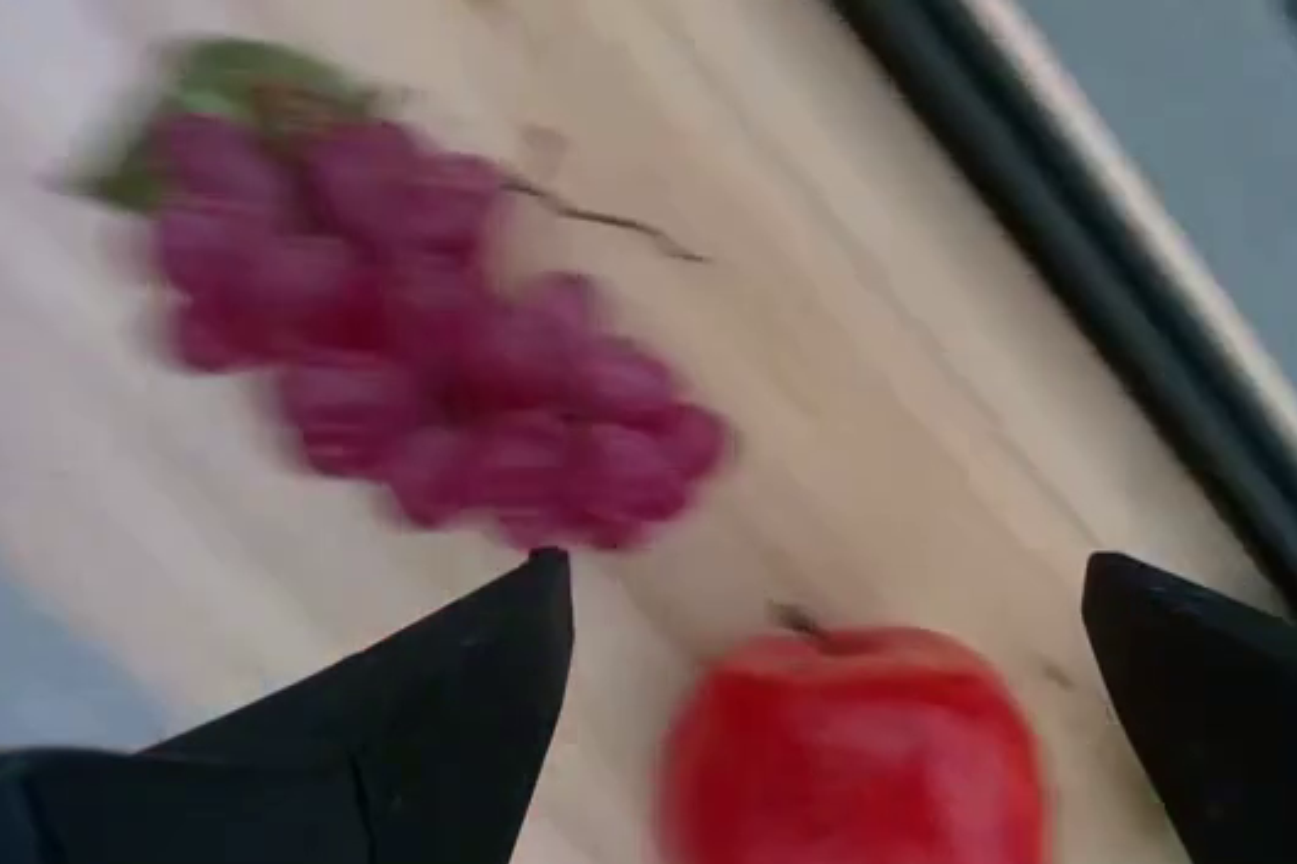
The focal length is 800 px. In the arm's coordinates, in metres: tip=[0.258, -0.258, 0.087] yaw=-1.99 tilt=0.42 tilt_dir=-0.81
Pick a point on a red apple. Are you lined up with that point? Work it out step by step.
Red apple: pixel (852, 752)
Where the gripper would land: (750, 528)
Error right in the image ~ 0.010 m
Error up in the image ~ -0.035 m
Image right, in the arm's axes = (cos(yaw), sin(yaw)) = (cos(-1.99), sin(-1.99)) = (-0.407, -0.913)
Image up, in the arm's axes = (-sin(yaw), cos(yaw)) = (0.913, -0.407)
Move = error right * image right + error up * image up = 0.010 * (-0.407, -0.913) + (-0.035) * (0.913, -0.407) = (-0.036, 0.005) m
Target = tip + move = (0.258, -0.258) + (-0.036, 0.005) = (0.222, -0.253) m
Distance to move = sqrt((-0.036)**2 + 0.005**2) = 0.036 m
Lined up (within 0.02 m)? 0.036 >= 0.02, so no
